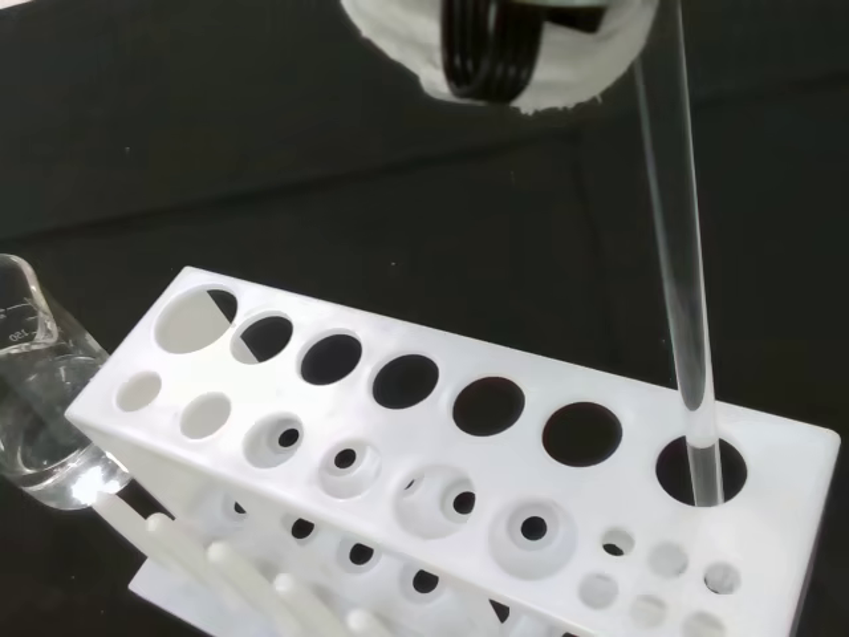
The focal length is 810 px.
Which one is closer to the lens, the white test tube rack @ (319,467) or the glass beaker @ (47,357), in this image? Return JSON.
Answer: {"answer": "white test tube rack"}
